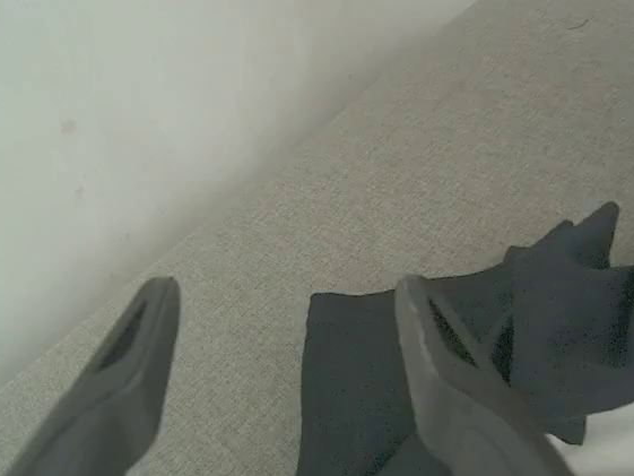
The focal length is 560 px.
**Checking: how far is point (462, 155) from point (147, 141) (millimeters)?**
around 230 millimeters

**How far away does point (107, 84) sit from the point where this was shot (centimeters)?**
around 36.2 centimeters

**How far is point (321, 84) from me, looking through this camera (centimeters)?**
around 52.7 centimeters

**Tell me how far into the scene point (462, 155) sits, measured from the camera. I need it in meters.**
around 0.347 meters

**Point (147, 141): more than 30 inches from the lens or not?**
no

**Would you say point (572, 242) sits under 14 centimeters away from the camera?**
no

